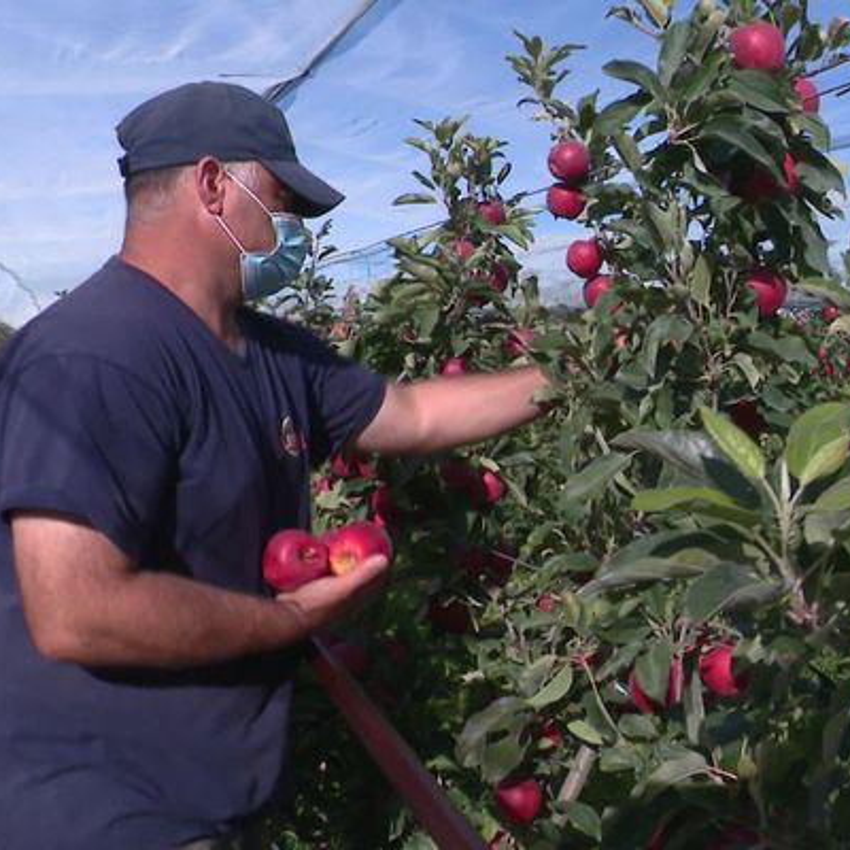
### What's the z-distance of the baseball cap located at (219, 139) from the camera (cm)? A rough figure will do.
221 cm

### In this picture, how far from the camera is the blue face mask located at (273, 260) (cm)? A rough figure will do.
230 cm

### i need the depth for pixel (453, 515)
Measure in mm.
2819 mm

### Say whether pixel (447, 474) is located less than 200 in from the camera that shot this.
Yes

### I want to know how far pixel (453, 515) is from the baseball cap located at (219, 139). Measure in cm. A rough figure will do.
81 cm

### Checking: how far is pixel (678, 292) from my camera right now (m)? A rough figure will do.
2.17 m

